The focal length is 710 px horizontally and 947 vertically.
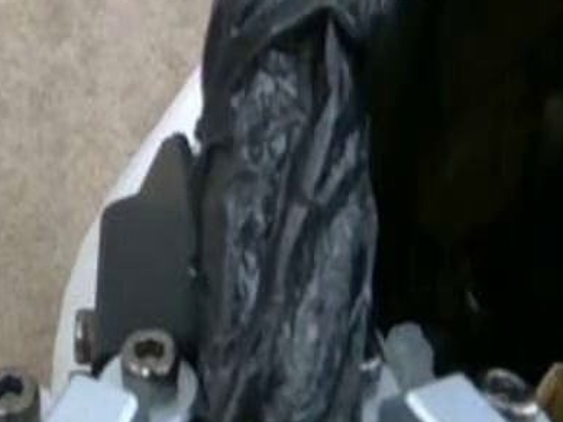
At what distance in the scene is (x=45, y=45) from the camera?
1.726ft

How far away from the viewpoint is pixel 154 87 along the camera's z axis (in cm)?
54.7

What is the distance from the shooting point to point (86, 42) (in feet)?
1.780

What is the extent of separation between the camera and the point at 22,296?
0.426m

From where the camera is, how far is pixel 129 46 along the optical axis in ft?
1.829
